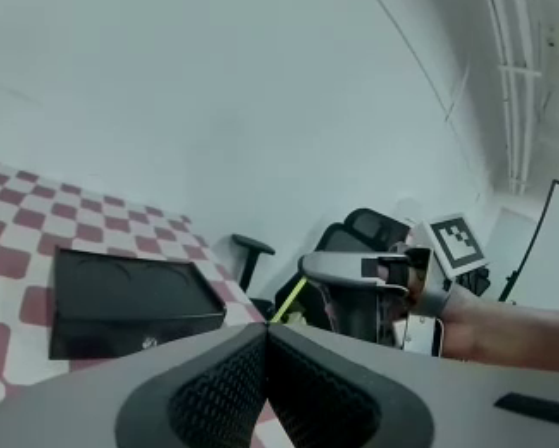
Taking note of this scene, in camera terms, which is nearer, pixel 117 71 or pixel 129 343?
pixel 129 343

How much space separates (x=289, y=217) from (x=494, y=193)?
450.3 centimetres

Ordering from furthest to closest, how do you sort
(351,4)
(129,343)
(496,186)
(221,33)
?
1. (496,186)
2. (351,4)
3. (221,33)
4. (129,343)

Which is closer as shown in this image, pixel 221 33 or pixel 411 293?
pixel 411 293

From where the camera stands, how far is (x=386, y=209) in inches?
72.52

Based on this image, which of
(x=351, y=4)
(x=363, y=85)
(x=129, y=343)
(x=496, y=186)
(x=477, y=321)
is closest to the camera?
(x=477, y=321)

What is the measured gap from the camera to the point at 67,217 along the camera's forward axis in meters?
0.52

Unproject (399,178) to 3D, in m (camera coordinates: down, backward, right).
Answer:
(-0.319, -1.792, 0.883)

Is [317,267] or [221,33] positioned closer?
[317,267]

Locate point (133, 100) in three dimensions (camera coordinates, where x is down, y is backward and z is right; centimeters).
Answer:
(-38.0, -68.6, -45.9)

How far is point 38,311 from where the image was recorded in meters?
0.28

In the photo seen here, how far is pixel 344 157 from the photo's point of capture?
1.36m

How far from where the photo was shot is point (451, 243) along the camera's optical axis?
24.0 centimetres

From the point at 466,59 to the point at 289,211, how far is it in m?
2.21

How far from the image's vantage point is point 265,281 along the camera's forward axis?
1403 mm

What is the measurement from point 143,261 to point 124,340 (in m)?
0.16

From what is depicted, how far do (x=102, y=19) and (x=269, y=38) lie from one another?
59.6 cm

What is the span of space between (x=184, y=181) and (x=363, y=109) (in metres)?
1.01

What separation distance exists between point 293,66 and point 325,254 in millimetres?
970

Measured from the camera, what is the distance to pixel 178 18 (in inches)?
25.26

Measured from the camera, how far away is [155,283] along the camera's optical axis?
1.248 ft

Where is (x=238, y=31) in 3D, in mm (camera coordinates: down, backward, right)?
(-684, -771, -142)

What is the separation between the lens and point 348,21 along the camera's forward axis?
100.4 cm
